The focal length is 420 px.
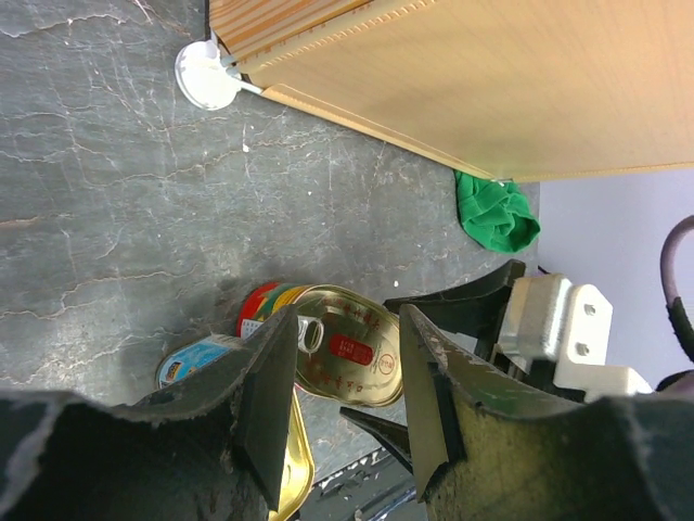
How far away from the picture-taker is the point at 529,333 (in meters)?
0.181

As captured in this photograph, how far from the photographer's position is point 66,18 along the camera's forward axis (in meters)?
0.186

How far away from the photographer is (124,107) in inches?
8.12

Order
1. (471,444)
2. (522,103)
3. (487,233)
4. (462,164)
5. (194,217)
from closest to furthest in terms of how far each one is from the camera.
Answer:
(471,444) → (194,217) → (522,103) → (462,164) → (487,233)

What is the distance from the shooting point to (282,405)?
0.368ft

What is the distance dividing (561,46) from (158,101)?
0.649ft

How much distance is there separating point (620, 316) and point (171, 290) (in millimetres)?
750

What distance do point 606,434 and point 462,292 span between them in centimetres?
26.4

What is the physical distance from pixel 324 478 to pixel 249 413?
289 mm

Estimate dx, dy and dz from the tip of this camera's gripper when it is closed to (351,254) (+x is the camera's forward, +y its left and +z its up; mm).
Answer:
(198, -1, 23)

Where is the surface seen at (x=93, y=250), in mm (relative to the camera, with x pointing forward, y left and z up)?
(197, 122, 5)

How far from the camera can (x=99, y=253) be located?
0.655ft

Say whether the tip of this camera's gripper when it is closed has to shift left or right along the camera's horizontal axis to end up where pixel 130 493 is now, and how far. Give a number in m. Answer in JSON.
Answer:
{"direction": "left", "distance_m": 0.020}

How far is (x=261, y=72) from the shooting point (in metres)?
0.232

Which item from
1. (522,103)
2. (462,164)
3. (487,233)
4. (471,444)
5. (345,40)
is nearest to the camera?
(471,444)

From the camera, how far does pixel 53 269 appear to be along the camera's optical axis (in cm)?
18.5

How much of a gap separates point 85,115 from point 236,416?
187mm

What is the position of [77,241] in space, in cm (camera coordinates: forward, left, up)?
(19.2, 12.7, 0.8)

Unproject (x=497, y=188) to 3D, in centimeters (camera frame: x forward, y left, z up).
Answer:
(50.8, -17.3, 8.6)

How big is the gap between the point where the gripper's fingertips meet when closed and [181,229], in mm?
128

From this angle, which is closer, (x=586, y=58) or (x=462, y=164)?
(x=586, y=58)

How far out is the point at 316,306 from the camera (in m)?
0.256

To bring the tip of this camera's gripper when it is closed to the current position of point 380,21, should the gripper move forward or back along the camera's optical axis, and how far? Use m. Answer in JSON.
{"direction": "forward", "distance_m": 0.022}

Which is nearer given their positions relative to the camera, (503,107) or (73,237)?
(73,237)

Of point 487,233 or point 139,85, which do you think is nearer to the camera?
point 139,85

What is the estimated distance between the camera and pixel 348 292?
0.891 ft

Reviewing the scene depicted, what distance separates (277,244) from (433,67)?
145 millimetres
